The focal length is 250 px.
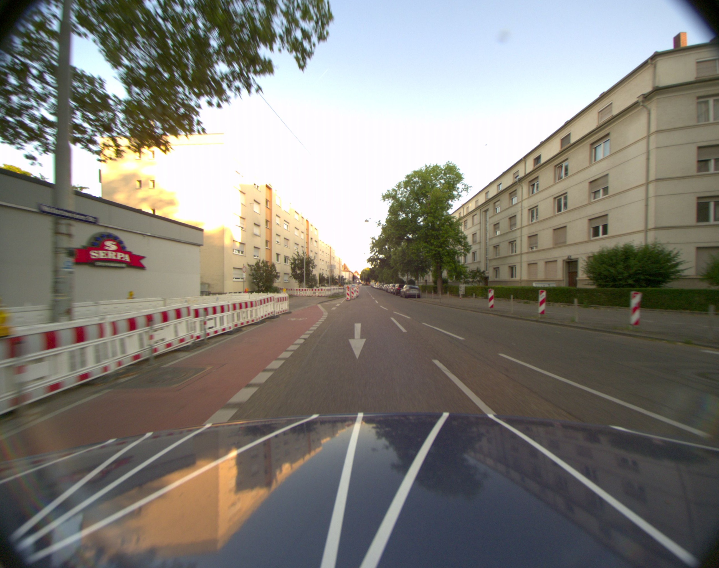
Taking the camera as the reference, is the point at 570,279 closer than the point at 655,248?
No

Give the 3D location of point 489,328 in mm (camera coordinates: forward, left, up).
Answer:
(9133, -4649, -1513)

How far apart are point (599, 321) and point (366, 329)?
9754mm

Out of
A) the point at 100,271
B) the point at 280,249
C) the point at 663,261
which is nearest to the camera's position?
the point at 100,271

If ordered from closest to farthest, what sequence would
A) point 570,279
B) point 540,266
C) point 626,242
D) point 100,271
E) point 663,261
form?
point 100,271
point 663,261
point 626,242
point 570,279
point 540,266

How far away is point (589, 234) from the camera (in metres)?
20.4

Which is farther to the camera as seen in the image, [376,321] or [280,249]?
[280,249]

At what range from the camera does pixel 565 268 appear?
22833 millimetres

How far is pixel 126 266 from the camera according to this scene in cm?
942

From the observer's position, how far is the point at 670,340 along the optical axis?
22.3 feet

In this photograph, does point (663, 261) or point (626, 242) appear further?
point (626, 242)

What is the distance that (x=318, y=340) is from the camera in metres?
7.84

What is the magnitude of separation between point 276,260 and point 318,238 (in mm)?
24881

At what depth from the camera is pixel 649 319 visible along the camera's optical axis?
33.9 feet

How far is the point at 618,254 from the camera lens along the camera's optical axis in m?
14.1

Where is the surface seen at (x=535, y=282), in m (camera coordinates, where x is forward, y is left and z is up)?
(26.71, -18.45, 0.47)

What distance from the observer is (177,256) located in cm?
1190

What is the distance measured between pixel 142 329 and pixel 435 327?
8341mm

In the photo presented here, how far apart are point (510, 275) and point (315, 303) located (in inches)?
968

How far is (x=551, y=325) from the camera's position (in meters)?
9.45

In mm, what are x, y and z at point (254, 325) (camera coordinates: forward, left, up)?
(10241, 4320, -1564)

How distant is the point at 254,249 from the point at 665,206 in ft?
113

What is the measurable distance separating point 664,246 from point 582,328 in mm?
13784
